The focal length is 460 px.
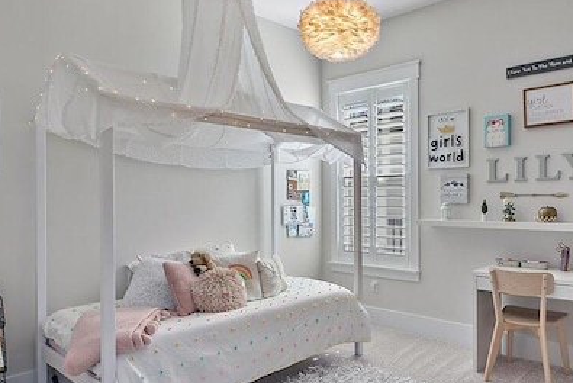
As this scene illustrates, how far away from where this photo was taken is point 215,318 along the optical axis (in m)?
2.92

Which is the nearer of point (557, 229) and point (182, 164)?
point (557, 229)

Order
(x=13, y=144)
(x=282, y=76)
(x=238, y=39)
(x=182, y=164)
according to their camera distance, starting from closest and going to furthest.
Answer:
(x=238, y=39), (x=13, y=144), (x=182, y=164), (x=282, y=76)

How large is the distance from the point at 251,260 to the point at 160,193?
3.04 feet

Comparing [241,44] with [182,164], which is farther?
[182,164]

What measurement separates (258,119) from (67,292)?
1849mm

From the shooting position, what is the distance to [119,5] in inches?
147

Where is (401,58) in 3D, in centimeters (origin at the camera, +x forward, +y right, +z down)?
(435, 110, -126)

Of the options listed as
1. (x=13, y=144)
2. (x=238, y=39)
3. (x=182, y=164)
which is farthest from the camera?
(x=182, y=164)

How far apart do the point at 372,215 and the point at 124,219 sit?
7.40 ft

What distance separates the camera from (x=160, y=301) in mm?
3253

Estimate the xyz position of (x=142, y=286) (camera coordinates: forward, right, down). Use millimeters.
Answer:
(3309, -968, 657)

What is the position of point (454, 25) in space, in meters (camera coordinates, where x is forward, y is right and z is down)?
(3.96, 1.48, -1.45)

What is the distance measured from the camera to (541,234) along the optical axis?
3350 mm

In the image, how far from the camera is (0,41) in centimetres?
319

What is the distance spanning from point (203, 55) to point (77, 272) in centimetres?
181

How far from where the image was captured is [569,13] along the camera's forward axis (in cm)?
327

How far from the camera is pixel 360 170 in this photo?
11.7 feet

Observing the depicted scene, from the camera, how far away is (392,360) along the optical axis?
11.5 ft

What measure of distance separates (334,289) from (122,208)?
1.72 m

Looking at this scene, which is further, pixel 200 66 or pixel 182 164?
pixel 182 164

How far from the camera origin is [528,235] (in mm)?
3426

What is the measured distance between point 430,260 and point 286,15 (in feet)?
8.74
